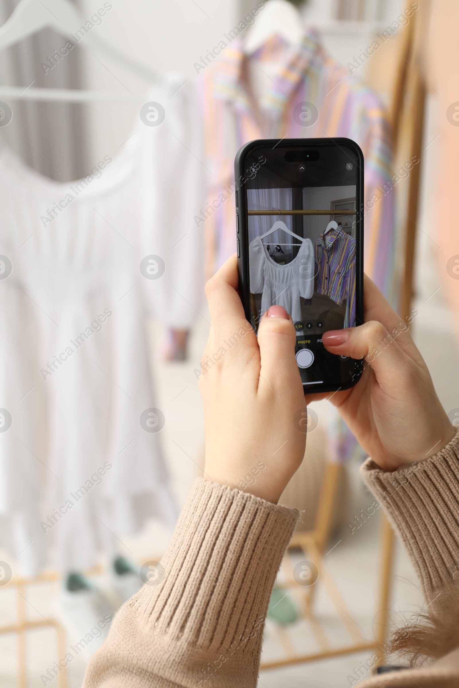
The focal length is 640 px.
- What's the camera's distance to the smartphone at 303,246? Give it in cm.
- 37.6 cm.
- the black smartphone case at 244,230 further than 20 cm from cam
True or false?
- True.
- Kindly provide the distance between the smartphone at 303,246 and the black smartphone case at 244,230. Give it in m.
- 0.036 m.
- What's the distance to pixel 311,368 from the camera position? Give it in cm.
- 39.6 cm.
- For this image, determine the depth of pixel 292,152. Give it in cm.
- 37.9 cm.
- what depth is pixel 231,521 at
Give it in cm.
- 31.3 cm.
